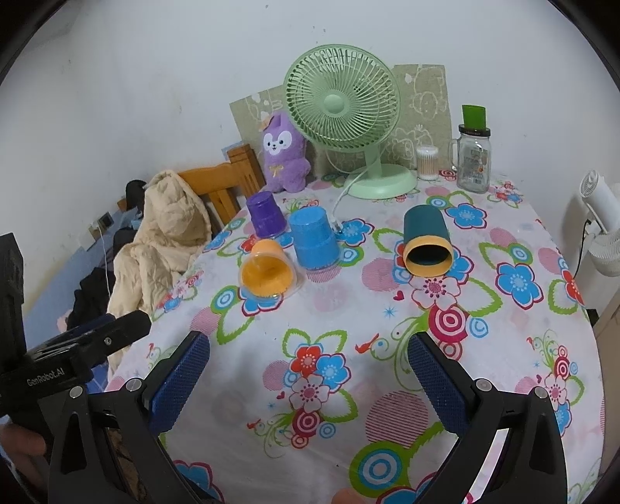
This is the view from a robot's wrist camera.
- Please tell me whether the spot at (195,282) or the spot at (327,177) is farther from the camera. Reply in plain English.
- Between the spot at (195,282) and the spot at (327,177), the one lying at greater depth is the spot at (327,177).
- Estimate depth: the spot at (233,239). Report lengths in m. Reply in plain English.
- The spot at (233,239) lies at roughly 0.50 meters from the camera.
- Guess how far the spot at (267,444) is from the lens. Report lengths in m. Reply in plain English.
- Seen from the camera, the spot at (267,444) lies at a depth of 0.18 meters.
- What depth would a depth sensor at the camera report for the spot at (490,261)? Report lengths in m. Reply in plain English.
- The estimated depth of the spot at (490,261) from the camera is 0.27 meters.
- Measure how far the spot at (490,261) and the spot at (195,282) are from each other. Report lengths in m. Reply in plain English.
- The vector from the spot at (490,261) to the spot at (195,282) has a length of 0.50 meters.
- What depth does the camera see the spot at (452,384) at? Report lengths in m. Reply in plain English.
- The camera is separated from the spot at (452,384) by 0.07 meters.
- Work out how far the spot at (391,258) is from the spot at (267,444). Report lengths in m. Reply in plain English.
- The segment joining the spot at (391,258) and the spot at (267,444) has a length of 0.29 meters.
